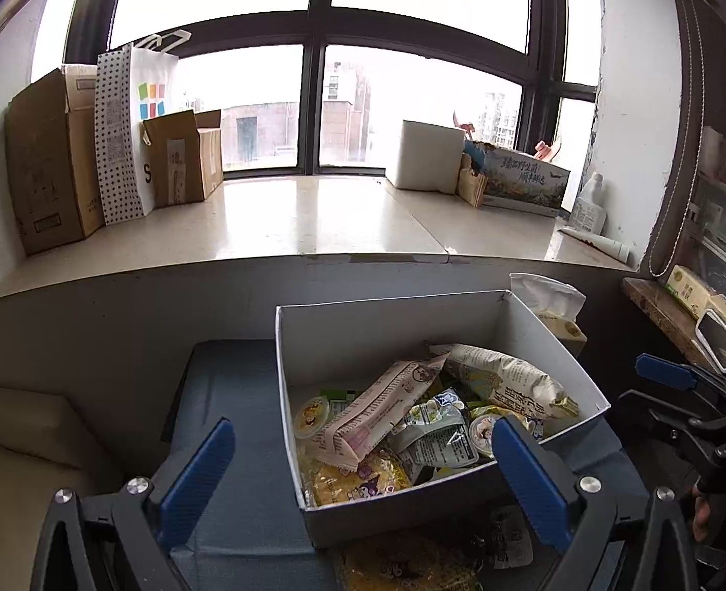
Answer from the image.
The depth of the surface at <355, 439> is 9.9 inches.
Comparing how far the surface at <562, 349> and the surface at <143, 189> are from the camera, the farther is the surface at <143, 189>.
Relative to the camera, the surface at <362, 403> sits at a depth of 11.5 inches.
When the surface at <297, 297> and the surface at <589, 496> are compared by camera distance, the farther is the surface at <297, 297>.
The surface at <463, 177> appears at a camera distance of 28.2 inches.
The estimated distance from the surface at <589, 496> to the surface at <297, 297> is 15.8 inches.
